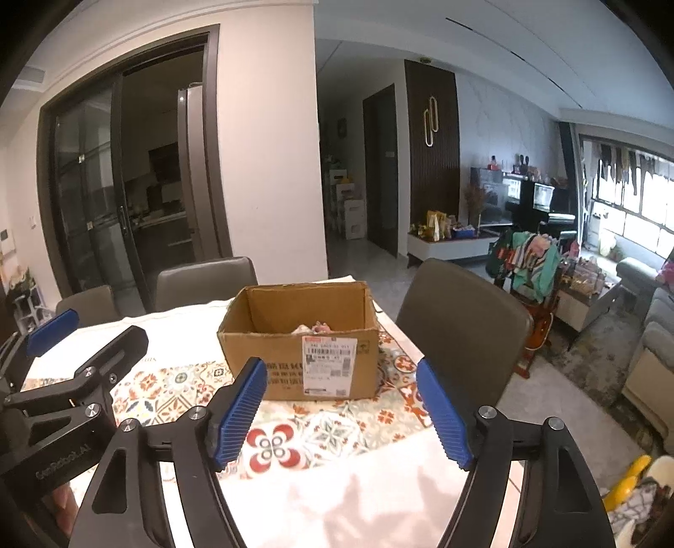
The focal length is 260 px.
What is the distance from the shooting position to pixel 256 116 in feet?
3.844

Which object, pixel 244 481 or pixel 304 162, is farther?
pixel 304 162

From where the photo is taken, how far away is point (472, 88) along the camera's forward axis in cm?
203.0

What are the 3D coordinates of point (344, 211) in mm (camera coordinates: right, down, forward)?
(61, -1117, 3569)

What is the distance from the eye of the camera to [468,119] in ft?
7.192

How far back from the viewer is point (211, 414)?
7.4 cm

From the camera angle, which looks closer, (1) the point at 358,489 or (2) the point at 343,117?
(1) the point at 358,489

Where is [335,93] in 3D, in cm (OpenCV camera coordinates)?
(-6.8, -291.0, 303.8)

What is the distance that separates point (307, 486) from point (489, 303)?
0.426 metres

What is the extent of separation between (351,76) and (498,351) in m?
3.427

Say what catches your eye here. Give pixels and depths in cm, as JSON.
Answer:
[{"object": "open cardboard box", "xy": [301, 346], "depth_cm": 33.8}]

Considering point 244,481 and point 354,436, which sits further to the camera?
point 354,436

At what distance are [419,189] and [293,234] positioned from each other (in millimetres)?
1557

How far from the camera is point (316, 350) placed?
0.341 metres

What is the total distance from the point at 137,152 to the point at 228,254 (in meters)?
2.810

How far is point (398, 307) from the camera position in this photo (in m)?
2.051

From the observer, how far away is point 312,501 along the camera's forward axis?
0.785ft

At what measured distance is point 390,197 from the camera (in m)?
2.903
